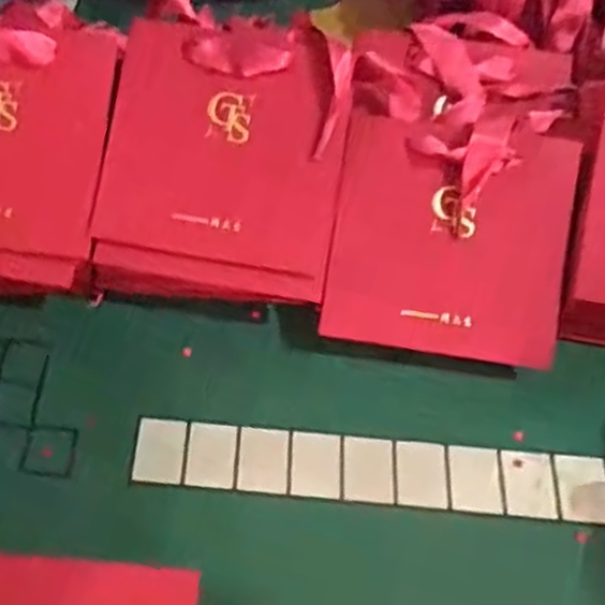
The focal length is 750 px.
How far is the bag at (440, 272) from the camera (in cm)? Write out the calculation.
Edge pixels: (336, 220), (565, 255)
True size ≈ 14.2 cm
Size in the image = √((565 - 336)² + (255 - 220)²) = 232 px
Distance from the camera = focal length × true size / size in the image = 750 × 14.2 / 232 = 45.9 cm
